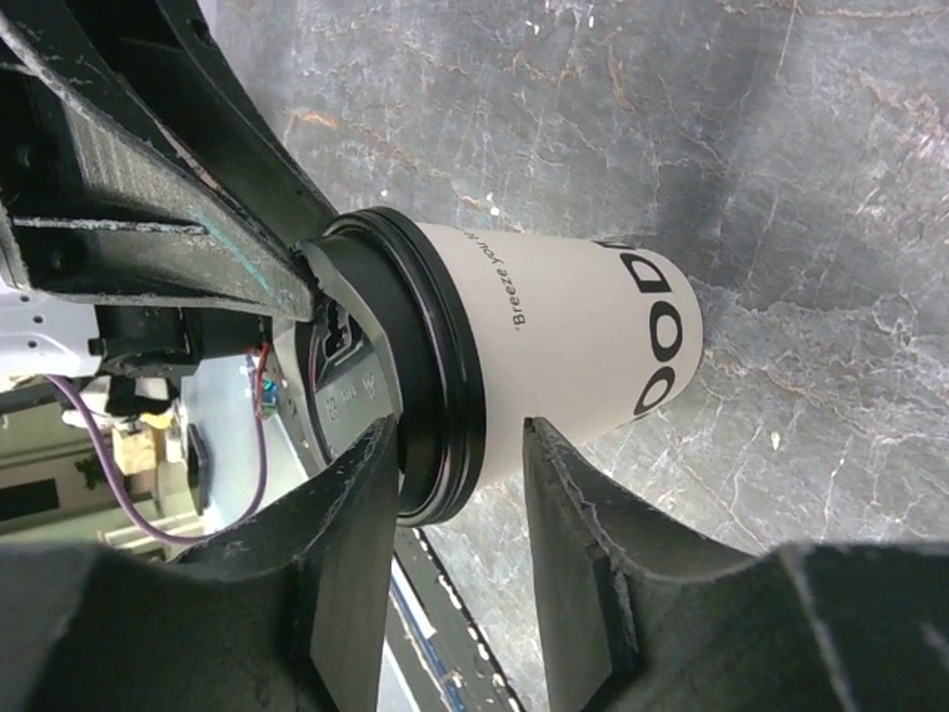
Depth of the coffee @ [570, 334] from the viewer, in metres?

0.173 m

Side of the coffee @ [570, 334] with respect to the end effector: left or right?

Right

